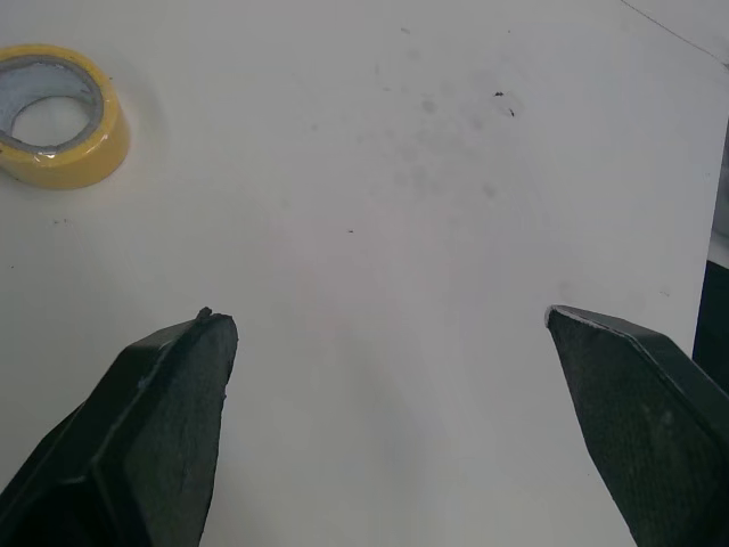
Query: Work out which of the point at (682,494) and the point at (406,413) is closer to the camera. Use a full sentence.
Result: From the camera's viewpoint, the closer of the point at (682,494) and the point at (406,413) is the point at (682,494).
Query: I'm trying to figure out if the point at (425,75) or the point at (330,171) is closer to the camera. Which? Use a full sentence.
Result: Checking the point at (425,75) against the point at (330,171), the one with less depth is the point at (330,171).
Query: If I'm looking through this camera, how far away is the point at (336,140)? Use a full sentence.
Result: In camera coordinates, the point at (336,140) has a depth of 0.195 m.
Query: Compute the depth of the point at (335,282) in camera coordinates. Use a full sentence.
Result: The point at (335,282) lies at roughly 0.173 m from the camera.
